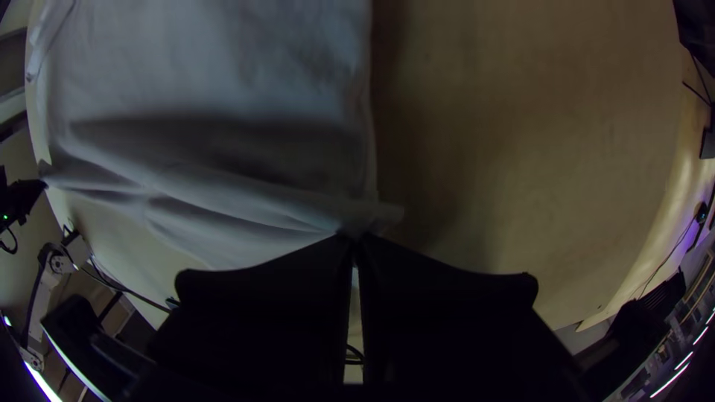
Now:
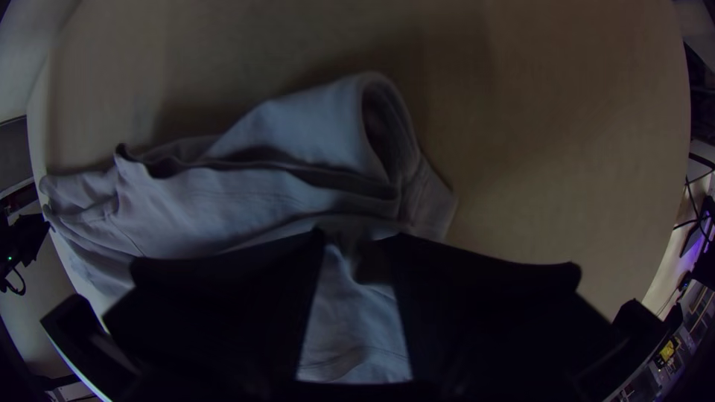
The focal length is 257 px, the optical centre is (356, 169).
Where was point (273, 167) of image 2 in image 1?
moved
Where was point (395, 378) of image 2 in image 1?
out of view
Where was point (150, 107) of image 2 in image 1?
out of view
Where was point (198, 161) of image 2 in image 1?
moved
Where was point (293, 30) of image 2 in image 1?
out of view
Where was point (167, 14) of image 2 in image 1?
out of view
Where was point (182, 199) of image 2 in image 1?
moved
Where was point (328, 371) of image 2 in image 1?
out of view
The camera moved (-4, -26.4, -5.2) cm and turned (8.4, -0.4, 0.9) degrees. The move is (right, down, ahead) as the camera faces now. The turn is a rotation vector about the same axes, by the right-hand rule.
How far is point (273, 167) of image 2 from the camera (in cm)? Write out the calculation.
Match in image 1: it moved, so can't triangulate
Depth ≈ 9.3 cm
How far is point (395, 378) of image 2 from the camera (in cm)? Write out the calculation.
Match in image 1: out of view, so can't triangulate
Depth ≈ 12.0 cm
